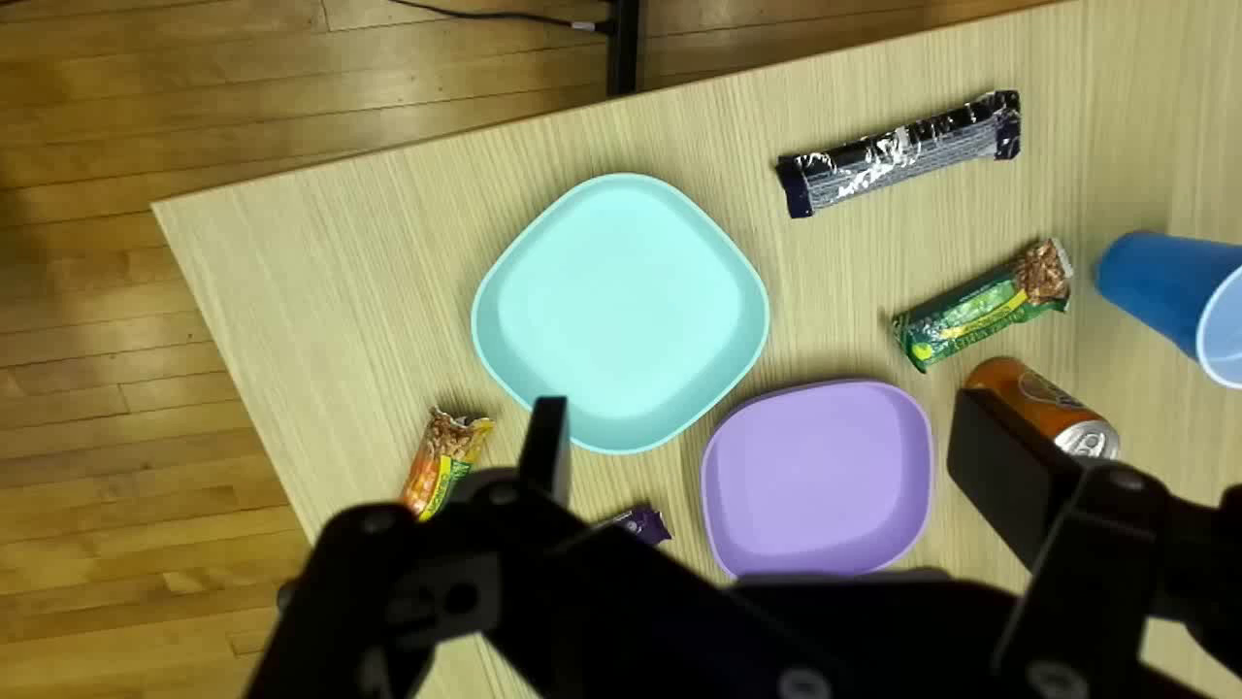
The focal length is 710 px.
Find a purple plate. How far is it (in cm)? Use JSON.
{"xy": [817, 457], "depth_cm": 57.9}
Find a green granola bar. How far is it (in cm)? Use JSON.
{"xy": [1020, 289], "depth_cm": 51.7}
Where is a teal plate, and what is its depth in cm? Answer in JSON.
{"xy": [618, 314], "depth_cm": 52.0}
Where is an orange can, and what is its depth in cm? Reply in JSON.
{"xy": [1062, 418], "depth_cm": 47.9}
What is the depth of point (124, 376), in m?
1.270
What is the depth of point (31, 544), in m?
1.384
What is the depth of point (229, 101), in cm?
111.0
